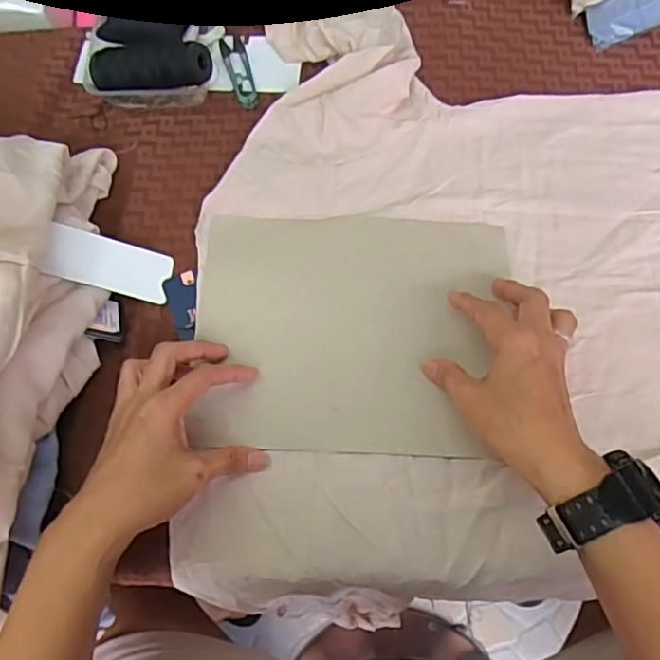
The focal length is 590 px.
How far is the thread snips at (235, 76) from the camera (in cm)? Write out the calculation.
Opposite edges: (232, 36), (253, 109)
Real span ≈ 7.7 cm
Span in the image = sqrt((253 - 232)^2 + (109 - 36)^2) = 76 px
Distance = focal length * real span / span in the image = 590 * 7.7 / 76 = 59.8 cm
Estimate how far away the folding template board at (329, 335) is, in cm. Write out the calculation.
Opposite edges: (199, 272), (509, 272)
Real span ≈ 24.9 cm
Span in the image = 509 - 199 = 310 px
Distance = focal length * real span / span in the image = 590 * 24.9 / 310 = 47.4 cm
